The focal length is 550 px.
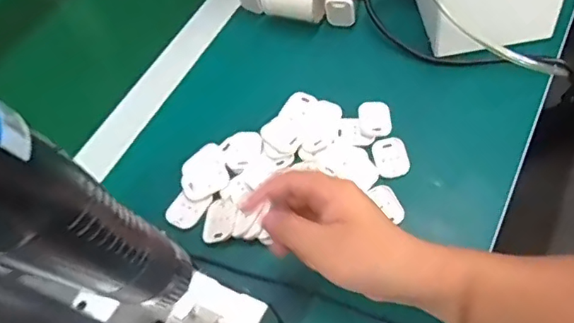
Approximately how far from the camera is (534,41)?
53.7 cm

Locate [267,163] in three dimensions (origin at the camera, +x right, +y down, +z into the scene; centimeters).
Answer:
(-1.5, 0.2, 51.3)

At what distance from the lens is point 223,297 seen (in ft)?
1.249

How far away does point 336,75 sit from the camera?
0.625 m

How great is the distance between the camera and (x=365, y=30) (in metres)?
0.585

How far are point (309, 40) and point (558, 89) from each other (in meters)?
0.811

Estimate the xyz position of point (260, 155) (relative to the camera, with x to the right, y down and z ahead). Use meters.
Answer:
(-0.021, -0.005, 0.515)

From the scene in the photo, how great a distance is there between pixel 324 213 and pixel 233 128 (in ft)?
1.038

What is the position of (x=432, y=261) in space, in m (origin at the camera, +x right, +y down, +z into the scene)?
(0.100, 0.068, 0.362)

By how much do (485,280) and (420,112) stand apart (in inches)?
11.21

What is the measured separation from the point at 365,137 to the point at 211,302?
0.707 ft

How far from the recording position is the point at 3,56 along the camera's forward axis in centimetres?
100.2

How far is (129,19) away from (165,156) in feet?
1.693

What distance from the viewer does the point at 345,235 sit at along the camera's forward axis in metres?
0.369

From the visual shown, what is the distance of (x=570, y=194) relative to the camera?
4.188ft

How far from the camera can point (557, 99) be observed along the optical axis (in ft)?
3.855

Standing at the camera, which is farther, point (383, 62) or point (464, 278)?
point (383, 62)

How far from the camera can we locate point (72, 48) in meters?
1.056

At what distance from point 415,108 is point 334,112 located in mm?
125
